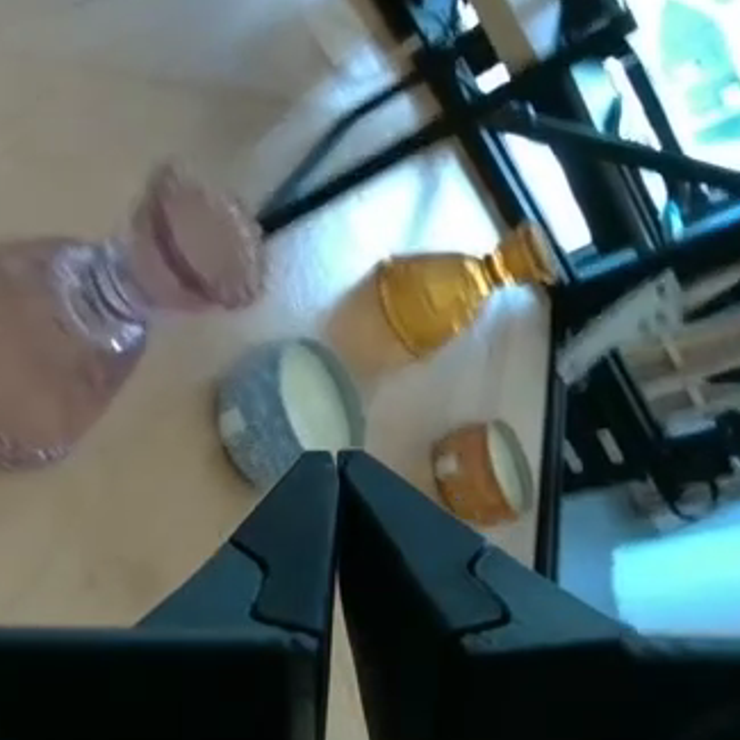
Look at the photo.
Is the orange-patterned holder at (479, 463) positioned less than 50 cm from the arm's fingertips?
Yes.
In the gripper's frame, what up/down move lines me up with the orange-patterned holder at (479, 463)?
Down: 13.8 cm.
